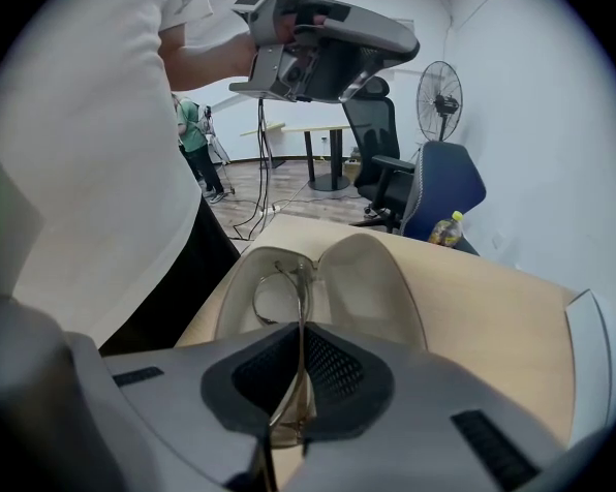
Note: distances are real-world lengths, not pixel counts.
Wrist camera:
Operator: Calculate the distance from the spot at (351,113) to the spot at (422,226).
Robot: 0.751m
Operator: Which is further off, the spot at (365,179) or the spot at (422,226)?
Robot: the spot at (365,179)
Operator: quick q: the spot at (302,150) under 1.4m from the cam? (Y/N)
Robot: N
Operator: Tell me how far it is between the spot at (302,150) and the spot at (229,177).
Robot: 1.403m
